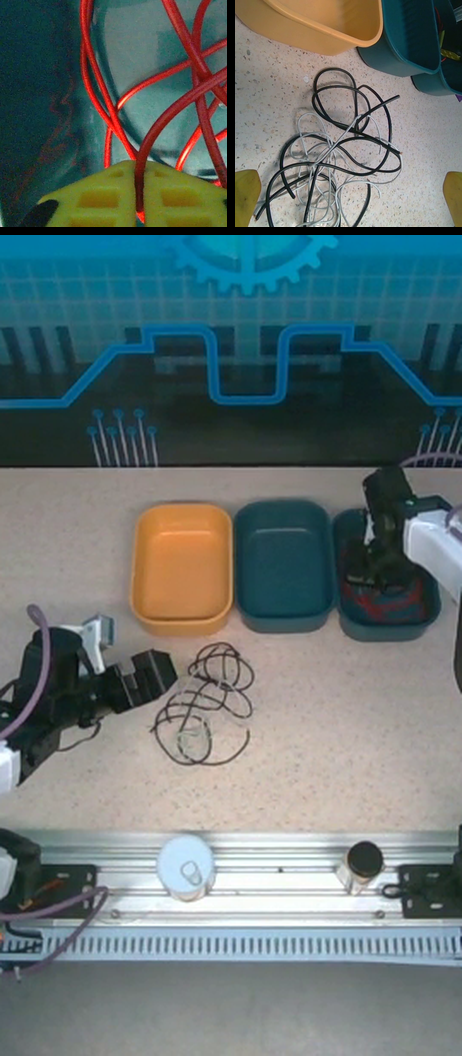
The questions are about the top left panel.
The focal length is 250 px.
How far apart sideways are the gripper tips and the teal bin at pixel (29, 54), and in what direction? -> From here, 4.2 cm to the left.
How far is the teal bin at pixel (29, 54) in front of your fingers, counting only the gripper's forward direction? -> 2.1 cm or so.
